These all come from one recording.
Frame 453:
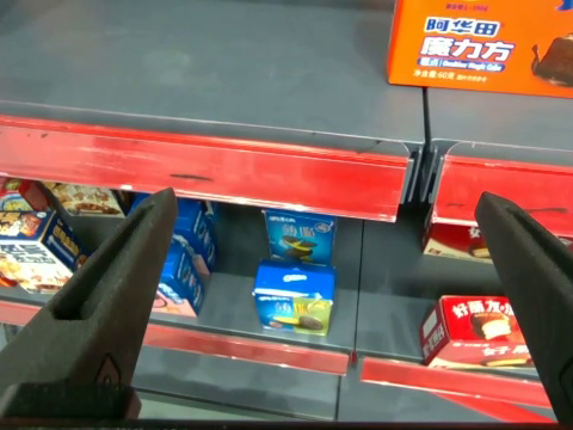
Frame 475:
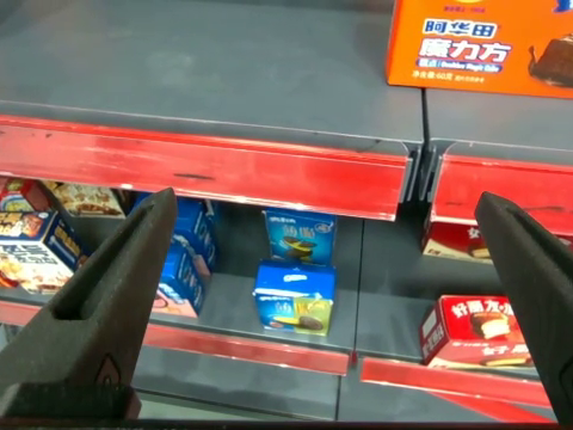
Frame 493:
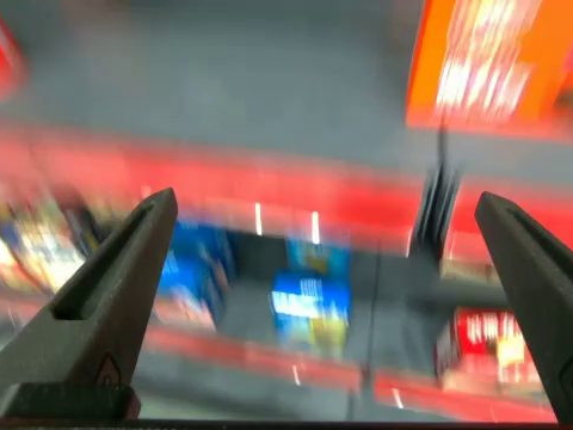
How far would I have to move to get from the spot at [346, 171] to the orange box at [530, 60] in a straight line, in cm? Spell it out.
twelve centimetres
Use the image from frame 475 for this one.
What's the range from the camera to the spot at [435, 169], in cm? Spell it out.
twenty-two centimetres
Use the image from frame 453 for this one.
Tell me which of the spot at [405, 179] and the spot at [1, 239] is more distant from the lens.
the spot at [1, 239]
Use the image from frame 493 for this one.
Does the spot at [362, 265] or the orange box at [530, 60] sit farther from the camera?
the spot at [362, 265]
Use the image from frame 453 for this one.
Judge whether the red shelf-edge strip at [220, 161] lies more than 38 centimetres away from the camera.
no
